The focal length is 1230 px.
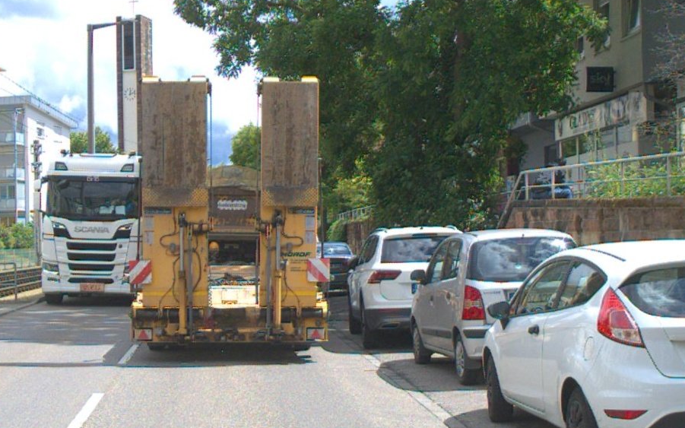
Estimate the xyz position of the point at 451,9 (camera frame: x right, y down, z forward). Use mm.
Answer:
(2390, -4299, 27460)

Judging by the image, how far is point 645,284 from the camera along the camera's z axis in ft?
26.2

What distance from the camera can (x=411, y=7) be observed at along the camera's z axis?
24819 mm

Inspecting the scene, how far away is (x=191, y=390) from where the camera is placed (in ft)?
42.1

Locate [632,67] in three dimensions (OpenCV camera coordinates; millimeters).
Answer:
(6621, -3193, 28818)

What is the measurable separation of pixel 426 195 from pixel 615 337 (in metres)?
18.3

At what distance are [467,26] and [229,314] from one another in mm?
11292

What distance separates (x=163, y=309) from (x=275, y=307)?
1.42 m

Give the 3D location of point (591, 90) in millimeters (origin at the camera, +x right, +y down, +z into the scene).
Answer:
(5891, -2776, 29746)

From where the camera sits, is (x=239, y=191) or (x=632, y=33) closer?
(x=239, y=191)

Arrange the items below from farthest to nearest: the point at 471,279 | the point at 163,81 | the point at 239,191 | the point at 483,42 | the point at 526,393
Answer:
the point at 239,191 > the point at 483,42 > the point at 163,81 > the point at 471,279 > the point at 526,393

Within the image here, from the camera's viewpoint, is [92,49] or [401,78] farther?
[92,49]

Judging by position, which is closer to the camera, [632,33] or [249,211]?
[249,211]

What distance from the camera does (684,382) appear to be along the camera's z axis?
769 centimetres

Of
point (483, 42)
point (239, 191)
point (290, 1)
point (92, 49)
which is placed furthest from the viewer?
point (92, 49)

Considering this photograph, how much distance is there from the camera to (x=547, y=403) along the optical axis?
30.2 feet

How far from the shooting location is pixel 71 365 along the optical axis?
15.3 meters

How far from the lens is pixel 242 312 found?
15464mm

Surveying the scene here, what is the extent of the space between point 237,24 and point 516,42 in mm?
8775

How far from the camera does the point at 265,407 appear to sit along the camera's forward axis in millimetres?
11514

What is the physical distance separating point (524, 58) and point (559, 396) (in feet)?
52.9

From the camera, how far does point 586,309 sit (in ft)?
27.6

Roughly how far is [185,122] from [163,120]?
0.27 metres
